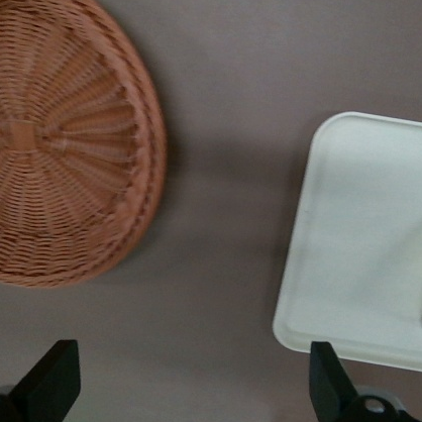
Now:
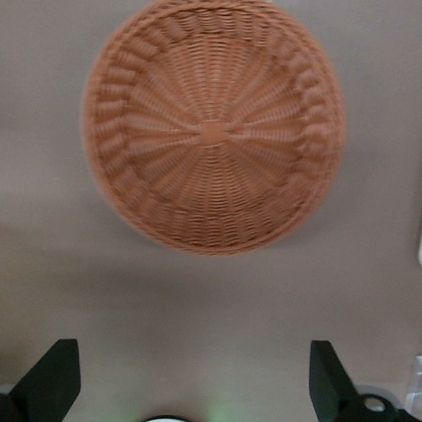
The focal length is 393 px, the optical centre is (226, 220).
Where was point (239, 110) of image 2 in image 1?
[60, 114]
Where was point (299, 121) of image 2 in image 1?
[130, 140]
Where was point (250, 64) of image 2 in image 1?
[73, 59]
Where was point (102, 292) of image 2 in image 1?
out of view
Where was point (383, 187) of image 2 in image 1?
[234, 236]
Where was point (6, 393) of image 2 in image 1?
on the gripper
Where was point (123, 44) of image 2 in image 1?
out of view
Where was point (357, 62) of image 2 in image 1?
[208, 78]
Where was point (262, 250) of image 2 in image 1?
[92, 285]
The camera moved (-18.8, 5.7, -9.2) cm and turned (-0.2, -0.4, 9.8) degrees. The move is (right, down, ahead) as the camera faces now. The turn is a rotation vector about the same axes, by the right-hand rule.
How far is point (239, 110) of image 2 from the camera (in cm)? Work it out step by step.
Same point in image 1: (60, 114)
Lens distortion: small
With the camera's turn undone = (60, 114) rotated by (0.2, 0.4, -9.8) degrees = (47, 142)
Parallax in x = 47 - 239 = -192 px
Pixels from centre = 47 - 226 = -179 px
Depth = (focal length × move right - pixels from centre × move ahead) / parallax = (393 × (-18.8) - (-179) × (-9.2)) / (-192) = (-7388.4 - 1646.8) / (-192) = -9035.2 / (-192) = 47.1 cm
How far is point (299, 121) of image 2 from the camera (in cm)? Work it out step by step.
Same point in image 1: (130, 140)
Lens distortion: small
With the camera's turn undone = (130, 140) rotated by (0.2, 0.4, -9.8) degrees = (121, 156)
Parallax in x = 121 - 299 = -178 px
Pixels from centre = 121 - 226 = -105 px
Depth = (focal length × move right - pixels from centre × move ahead) / parallax = (393 × (-18.8) - (-105) × (-9.2)) / (-178) = (-7388.4 - 966) / (-178) = -8354.4 / (-178) = 46.9 cm
